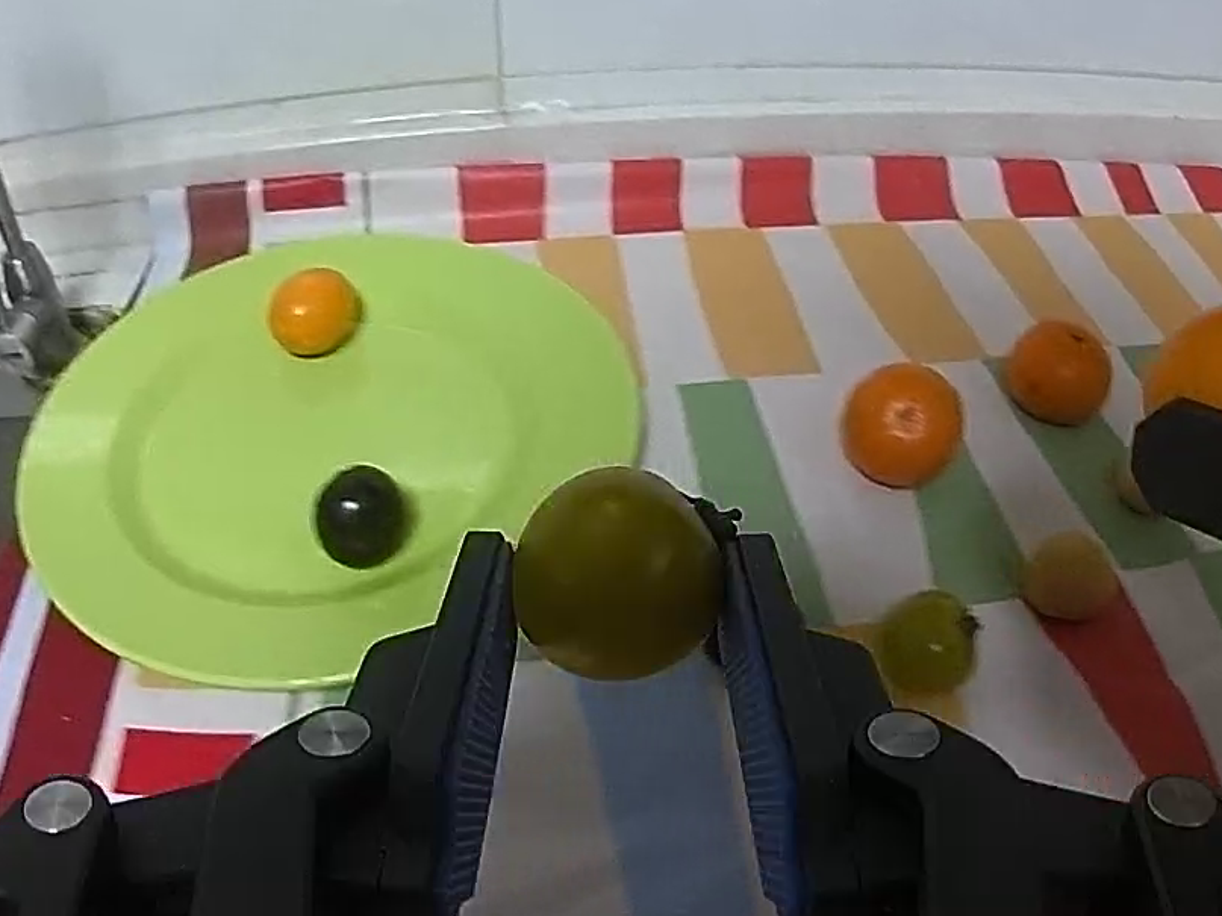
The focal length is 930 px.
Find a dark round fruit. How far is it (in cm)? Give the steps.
Pixel: (362, 515)
Edges: (326, 483), (395, 553)
Size in pixels = √((395 − 326)² + (553 − 483)²) = 98 px
Actual size ≈ 2.9 cm
Distance from the camera = focal length × actual size ÷ size in pixels = 930 × 2.9 ÷ 98 = 27.5 cm
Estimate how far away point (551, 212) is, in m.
0.435
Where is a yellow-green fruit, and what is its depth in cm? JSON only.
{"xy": [614, 577], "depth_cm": 10.9}
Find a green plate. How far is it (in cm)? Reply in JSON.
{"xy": [176, 461], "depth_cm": 29.9}
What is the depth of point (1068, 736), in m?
0.219
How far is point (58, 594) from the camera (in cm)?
23.1
